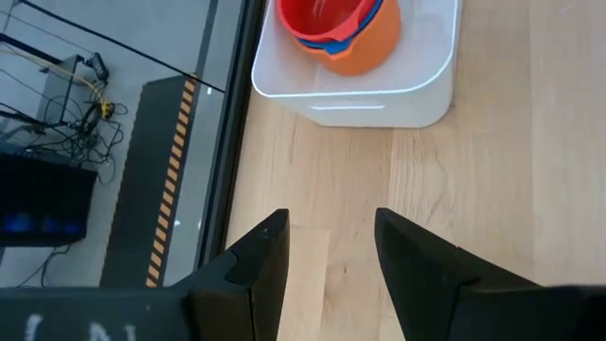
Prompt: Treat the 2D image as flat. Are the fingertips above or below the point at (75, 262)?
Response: The fingertips appear above the point at (75, 262) in the 2D image.

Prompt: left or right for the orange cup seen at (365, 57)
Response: Right, judging by the image.

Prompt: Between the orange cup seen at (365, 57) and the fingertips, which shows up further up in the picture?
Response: The orange cup seen at (365, 57) is further up in the picture.

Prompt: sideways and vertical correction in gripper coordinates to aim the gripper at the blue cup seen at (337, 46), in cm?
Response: The in-plane displacement from the gripper axis to the blue cup seen at (337, 46) amounts to 1.2 centimetres to the right and 6.6 centimetres up.

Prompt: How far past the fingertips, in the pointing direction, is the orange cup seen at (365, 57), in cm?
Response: 15.8 centimetres from the fingertips.

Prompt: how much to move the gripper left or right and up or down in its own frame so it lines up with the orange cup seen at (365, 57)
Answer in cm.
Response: It's 3.6 centimetres to the right and 5.9 centimetres up.

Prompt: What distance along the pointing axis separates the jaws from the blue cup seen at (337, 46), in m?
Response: It's 0.142 metres.

